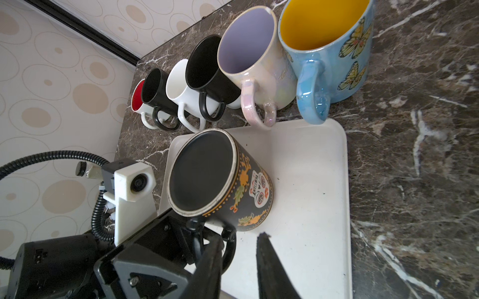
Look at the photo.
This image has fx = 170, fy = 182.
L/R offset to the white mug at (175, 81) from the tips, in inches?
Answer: About 5.2 in to the left, I think.
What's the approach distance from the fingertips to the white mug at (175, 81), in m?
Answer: Estimated 0.323 m.
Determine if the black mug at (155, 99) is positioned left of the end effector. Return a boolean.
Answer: true
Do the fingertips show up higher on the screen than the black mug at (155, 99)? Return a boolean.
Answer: False.
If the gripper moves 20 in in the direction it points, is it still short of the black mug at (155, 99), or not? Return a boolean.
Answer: false
